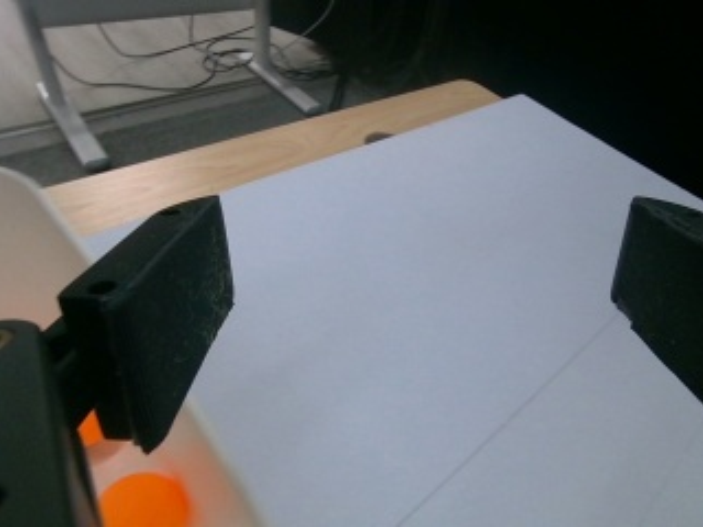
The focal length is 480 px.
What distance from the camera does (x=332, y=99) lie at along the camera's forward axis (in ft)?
6.613

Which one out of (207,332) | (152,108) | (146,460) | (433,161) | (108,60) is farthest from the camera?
(108,60)

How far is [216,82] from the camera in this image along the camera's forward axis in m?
2.008

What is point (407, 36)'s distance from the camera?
5.844ft

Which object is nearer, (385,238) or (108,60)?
(385,238)

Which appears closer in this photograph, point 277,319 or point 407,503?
point 407,503

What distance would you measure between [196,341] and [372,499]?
21.2 centimetres

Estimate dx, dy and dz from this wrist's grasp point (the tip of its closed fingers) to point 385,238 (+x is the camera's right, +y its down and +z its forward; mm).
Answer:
(16, -17, 309)

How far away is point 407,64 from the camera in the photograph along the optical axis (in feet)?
5.542

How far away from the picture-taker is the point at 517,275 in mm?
404

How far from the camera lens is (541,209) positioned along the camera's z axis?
478 mm

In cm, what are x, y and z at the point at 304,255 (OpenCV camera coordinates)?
(-3.7, -0.6, 38.9)

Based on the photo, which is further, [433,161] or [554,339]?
[433,161]

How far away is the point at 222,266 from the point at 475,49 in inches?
64.97

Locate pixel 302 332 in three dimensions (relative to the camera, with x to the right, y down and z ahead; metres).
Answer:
(-0.033, 0.048, 0.335)

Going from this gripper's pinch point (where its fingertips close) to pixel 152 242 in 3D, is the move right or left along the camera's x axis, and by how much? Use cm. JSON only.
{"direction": "left", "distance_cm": 4.7}

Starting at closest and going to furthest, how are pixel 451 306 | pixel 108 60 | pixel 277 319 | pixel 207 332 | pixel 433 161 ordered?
pixel 207 332 < pixel 277 319 < pixel 451 306 < pixel 433 161 < pixel 108 60

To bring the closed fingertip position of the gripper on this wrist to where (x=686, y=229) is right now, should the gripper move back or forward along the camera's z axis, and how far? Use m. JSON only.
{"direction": "back", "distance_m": 0.030}

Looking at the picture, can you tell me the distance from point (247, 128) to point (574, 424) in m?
1.693

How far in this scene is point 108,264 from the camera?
0.075 meters

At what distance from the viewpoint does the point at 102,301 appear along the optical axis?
6.6cm

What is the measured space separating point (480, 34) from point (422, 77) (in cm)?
24.3

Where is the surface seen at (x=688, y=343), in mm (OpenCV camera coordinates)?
(58, 14, 76)

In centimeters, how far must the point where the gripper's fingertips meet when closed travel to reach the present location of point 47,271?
19.4

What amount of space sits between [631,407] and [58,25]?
1.804 metres

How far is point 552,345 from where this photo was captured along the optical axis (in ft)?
1.157

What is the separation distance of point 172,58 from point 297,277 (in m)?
2.085
